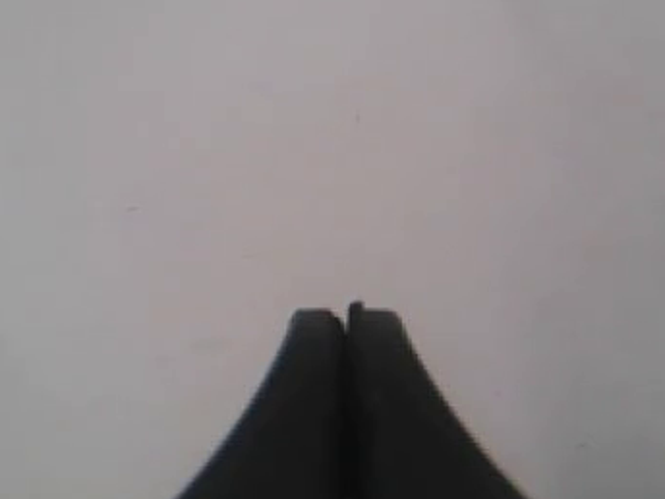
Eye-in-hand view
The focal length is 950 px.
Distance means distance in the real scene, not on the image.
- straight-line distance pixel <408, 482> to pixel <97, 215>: 26.8 cm
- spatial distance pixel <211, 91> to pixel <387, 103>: 7.2 cm
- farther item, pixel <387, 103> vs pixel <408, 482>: pixel <387, 103>
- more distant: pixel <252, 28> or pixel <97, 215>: pixel <252, 28>
